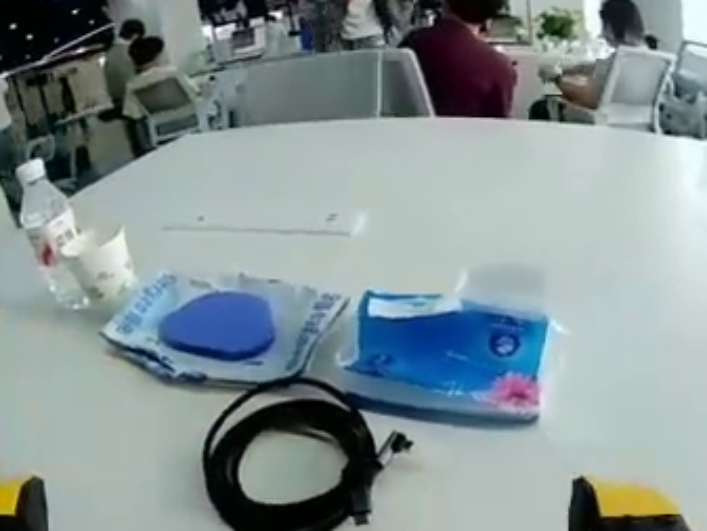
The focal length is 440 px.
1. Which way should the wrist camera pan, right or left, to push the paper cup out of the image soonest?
Right.
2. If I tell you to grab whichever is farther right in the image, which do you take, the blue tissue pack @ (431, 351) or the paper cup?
The blue tissue pack.
